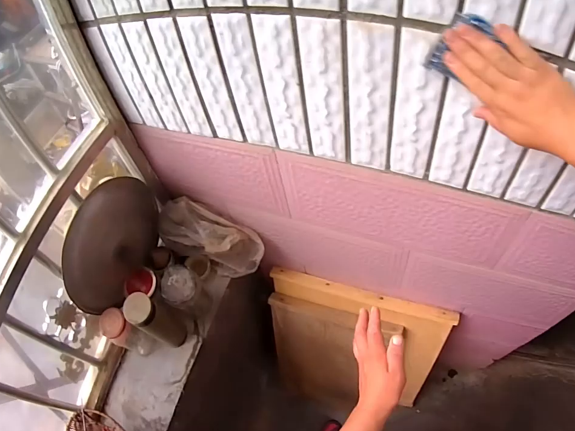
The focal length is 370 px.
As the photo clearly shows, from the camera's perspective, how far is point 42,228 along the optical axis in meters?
0.55

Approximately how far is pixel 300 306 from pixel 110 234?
50.1cm

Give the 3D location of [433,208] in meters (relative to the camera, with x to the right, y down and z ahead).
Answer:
(0.224, -0.011, 0.543)

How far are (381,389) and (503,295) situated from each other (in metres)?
0.43

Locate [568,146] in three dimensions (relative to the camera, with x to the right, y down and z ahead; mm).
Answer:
(257, -66, 267)

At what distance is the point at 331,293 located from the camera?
2.943 ft

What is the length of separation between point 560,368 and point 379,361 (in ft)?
4.08

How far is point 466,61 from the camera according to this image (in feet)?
1.00

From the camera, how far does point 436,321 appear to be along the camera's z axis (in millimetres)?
808

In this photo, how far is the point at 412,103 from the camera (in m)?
0.40

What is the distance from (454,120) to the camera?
1.291 feet

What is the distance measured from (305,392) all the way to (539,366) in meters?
0.93

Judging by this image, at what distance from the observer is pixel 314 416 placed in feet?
4.30

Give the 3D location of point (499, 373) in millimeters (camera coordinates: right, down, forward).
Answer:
(793, 626, 1171)

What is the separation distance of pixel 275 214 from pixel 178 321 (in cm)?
31.9

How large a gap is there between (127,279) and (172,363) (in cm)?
21.7

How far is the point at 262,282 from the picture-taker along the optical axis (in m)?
1.05

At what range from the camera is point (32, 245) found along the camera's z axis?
52.8 centimetres
